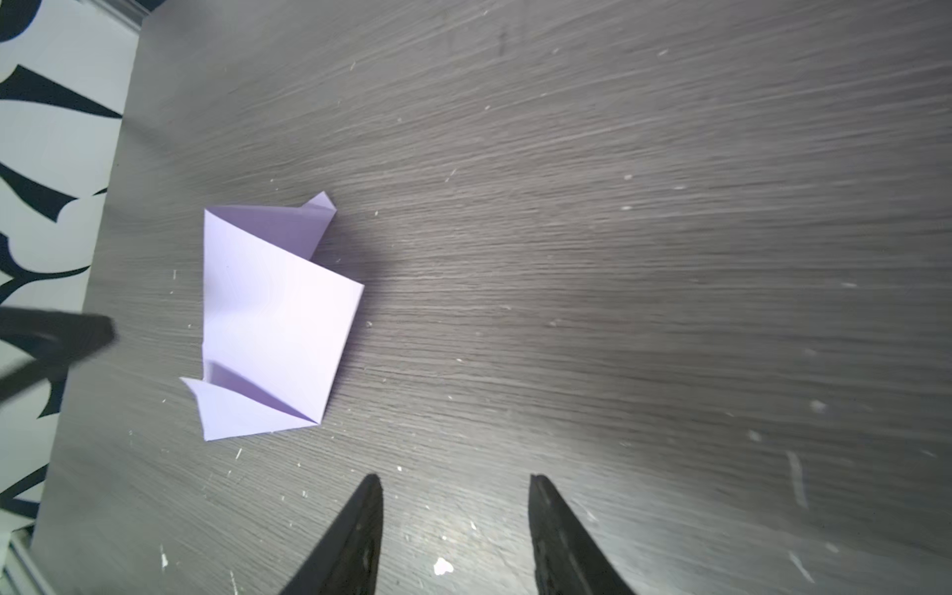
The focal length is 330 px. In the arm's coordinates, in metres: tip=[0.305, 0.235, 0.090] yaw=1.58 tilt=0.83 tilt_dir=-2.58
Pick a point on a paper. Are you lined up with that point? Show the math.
Paper: at (279, 306)
Spot straight below the gripper: (531, 444)
Error right in the picture ≈ -0.135 m
Error up in the picture ≈ 0.069 m
Picture right, in the arm's axes = (cos(yaw), sin(yaw)) = (cos(1.58), sin(1.58)) = (-0.009, 1.000)
Picture up, in the arm's axes = (-sin(yaw), cos(yaw)) = (-1.000, -0.009)
Move = error right × picture right + error up × picture up = -0.135 × (-0.009, 1.000) + 0.069 × (-1.000, -0.009) = (-0.068, -0.136) m
Target = tip + move = (0.305, 0.235) + (-0.068, -0.136) = (0.237, 0.099) m
Distance to move = √((-0.068)² + (-0.136)²) = 0.152 m
Lined up (within 0.02 m)? 0.152 ≥ 0.02, so no
